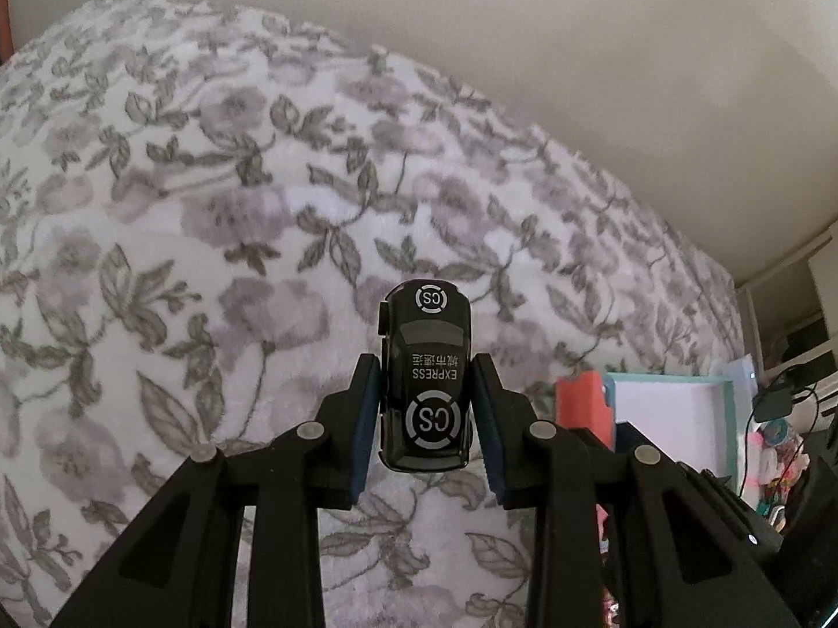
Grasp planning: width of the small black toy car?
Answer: About 28 mm, judging by the image.
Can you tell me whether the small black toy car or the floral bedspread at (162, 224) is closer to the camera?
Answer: That would be the small black toy car.
